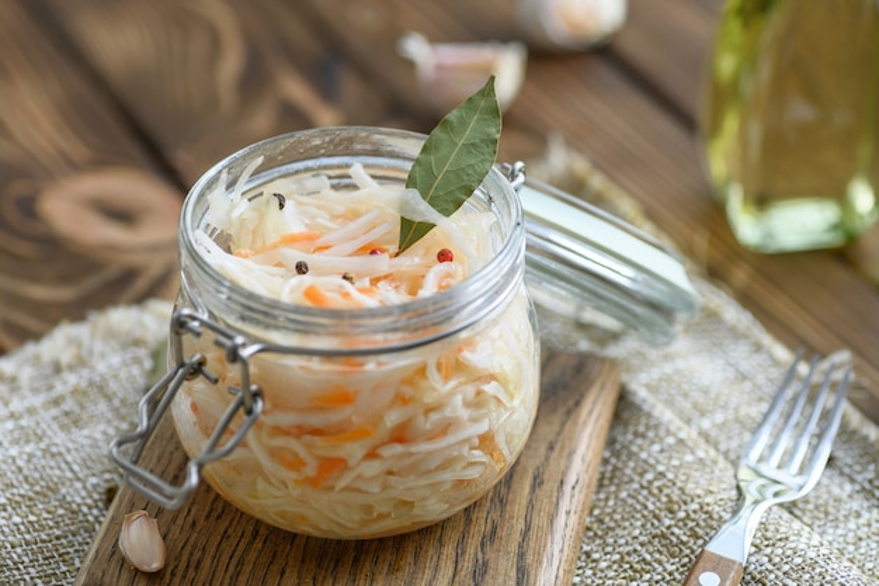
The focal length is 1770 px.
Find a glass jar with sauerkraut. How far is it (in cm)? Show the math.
Pixel: (348, 336)
Endpoints: (292, 134), (407, 530)
Size in pixels = √((407 − 292)² + (530 − 134)²) = 412 px
Actual size ≈ 10.2 cm
Depth = focal length × actual size / size in pixels = 1770 × 10.2 / 412 = 43.8 cm
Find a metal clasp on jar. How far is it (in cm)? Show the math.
Pixel: (166, 398)
Endpoints: (146, 496), (228, 330)
Size in pixels = √((228 − 146)² + (496 − 330)²) = 185 px
Actual size ≈ 4.4 cm
Depth = focal length × actual size / size in pixels = 1770 × 4.4 / 185 = 42.1 cm
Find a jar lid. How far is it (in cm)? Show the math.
Pixel: (598, 263)
Endpoints: (501, 169), (677, 318)
Size in pixels = √((677 − 501)² + (318 − 169)²) = 231 px
Actual size ≈ 6.8 cm
Depth = focal length × actual size / size in pixels = 1770 × 6.8 / 231 = 52.1 cm
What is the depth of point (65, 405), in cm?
54.0
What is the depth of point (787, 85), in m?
0.60
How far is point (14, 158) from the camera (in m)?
0.66
